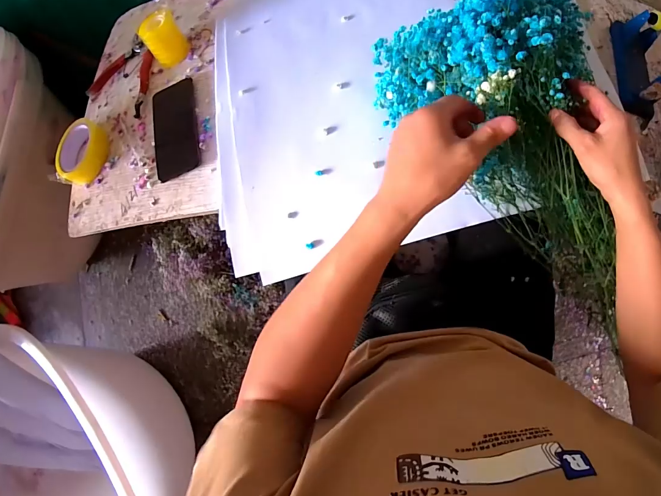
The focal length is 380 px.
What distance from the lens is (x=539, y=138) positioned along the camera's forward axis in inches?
13.97

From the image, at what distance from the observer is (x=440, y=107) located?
0.976 ft

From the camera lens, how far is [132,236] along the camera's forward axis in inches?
48.03

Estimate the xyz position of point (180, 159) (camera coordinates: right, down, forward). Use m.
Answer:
(-0.232, -0.131, 0.524)

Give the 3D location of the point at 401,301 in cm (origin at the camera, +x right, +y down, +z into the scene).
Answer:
(8.5, 6.4, 44.3)

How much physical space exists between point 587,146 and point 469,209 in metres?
0.19

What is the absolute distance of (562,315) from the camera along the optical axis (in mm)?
1005

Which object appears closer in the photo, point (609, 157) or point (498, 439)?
point (498, 439)

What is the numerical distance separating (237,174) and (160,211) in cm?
14.4

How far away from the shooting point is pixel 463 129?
342 millimetres

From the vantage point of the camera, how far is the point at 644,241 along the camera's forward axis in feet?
0.91

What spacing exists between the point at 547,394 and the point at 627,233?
0.19 m

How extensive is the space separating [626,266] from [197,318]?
1149 millimetres

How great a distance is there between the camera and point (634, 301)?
296 millimetres

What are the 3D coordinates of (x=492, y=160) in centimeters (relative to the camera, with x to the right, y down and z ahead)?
(16.9, -9.7, 36.9)

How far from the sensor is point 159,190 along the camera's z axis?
0.53 m

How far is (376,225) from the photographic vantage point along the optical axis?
0.30 m

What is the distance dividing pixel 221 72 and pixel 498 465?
596 millimetres

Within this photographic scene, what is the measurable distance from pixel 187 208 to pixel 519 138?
0.45 metres
